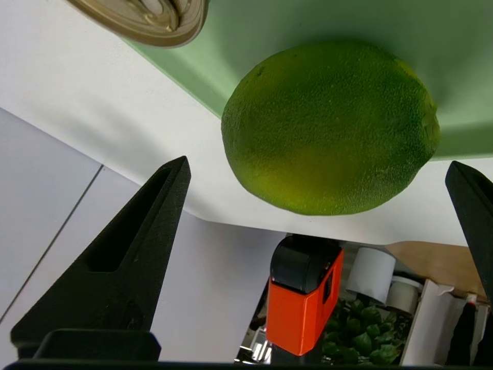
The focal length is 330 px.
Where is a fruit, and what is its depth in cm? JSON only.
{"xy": [329, 126], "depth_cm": 9.8}
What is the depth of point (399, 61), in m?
0.10
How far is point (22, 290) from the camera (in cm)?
46.4
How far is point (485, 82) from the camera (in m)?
0.12
